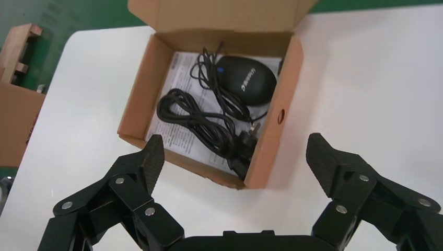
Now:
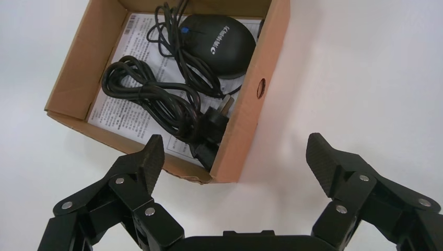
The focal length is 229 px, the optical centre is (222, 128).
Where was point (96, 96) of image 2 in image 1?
[150, 120]
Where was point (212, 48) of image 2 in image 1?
[243, 86]
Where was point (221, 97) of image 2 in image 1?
[250, 121]
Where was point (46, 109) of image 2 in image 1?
[118, 132]
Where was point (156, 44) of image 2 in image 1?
[197, 79]
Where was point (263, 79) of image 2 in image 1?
[283, 109]
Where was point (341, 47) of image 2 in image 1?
[346, 81]
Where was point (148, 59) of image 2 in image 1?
[191, 90]
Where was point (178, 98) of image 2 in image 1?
[218, 125]
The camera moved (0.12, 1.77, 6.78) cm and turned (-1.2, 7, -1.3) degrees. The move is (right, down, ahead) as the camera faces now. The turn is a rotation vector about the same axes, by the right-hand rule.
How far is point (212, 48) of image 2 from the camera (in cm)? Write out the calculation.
In image 1: (243, 86)
Lens distortion: small
With the camera's turn undone = (243, 86) rotated by (1.2, -7, 1.3) degrees = (216, 81)
Parallax in y = 81 − 48 = 33 px
Pixels from centre = 81 − 128 = -47 px
Depth = (focal length × move down − pixels from centre × move ahead) ÷ parallax = (229 × 1.77 − (-47) × 6.78) ÷ 33 = (405.33 − (-318.66)) ÷ 33 = 723.99 ÷ 33 = 21.9 cm
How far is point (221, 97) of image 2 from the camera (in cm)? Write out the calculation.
In image 1: (250, 121)
Lens distortion: small
With the camera's turn undone = (250, 121) rotated by (1.2, -7, 1.3) degrees = (222, 117)
Parallax in y = 117 − 97 = 20 px
Pixels from centre = 117 − 128 = -11 px
Depth = (focal length × move down − pixels from centre × move ahead) ÷ parallax = (229 × 1.77 − (-11) × 6.78) ÷ 20 = (405.33 − (-74.58)) ÷ 20 = 479.91 ÷ 20 = 24.0 cm
